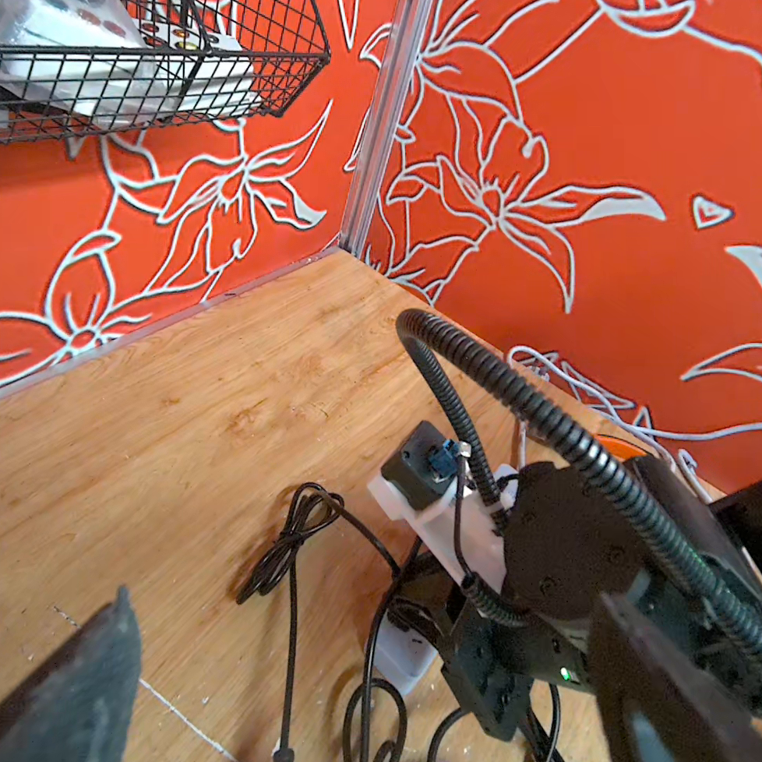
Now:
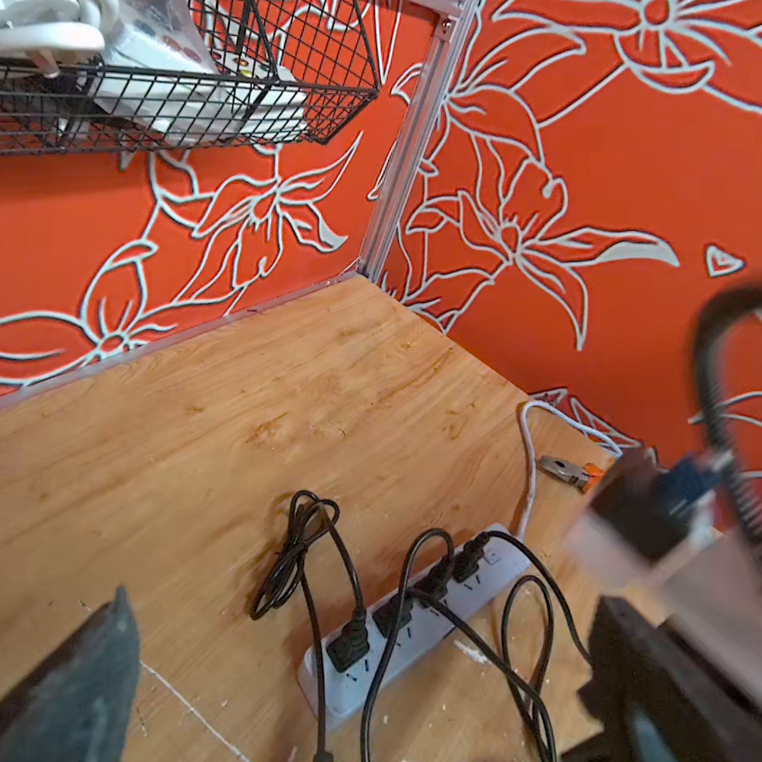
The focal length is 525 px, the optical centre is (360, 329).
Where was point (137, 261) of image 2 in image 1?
[100, 252]
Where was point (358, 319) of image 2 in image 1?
[339, 296]
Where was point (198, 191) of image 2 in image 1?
[158, 175]
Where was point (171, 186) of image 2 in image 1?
[129, 172]
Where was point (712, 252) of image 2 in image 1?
[699, 202]
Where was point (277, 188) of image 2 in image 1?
[245, 166]
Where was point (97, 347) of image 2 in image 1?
[67, 344]
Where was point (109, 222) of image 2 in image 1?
[64, 214]
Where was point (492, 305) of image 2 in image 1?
[478, 272]
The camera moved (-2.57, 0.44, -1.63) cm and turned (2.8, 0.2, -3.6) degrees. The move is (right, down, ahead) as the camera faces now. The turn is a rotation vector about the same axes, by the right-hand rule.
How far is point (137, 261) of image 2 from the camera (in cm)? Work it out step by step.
Same point in image 1: (100, 252)
Lens distortion: small
Without the rotation = (100, 252) rotated by (-2.8, -0.2, 3.6) degrees = (104, 262)
Shift in x = 104 - 137 = -33 px
Pixels from centre = 104 - 360 = -256 px
Depth = (focal length · move right - pixels from centre · move ahead) / shift = (525 · (-2.57) - (-256) · (-1.63)) / (-33) = (-1349.25 - 417.28) / (-33) = -1766.53 / (-33) = 53.5 cm
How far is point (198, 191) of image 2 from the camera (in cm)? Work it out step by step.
Same point in image 1: (158, 175)
Lens distortion: small, but non-square pixels can throw off triangulation
Depth ≈ 55.0 cm
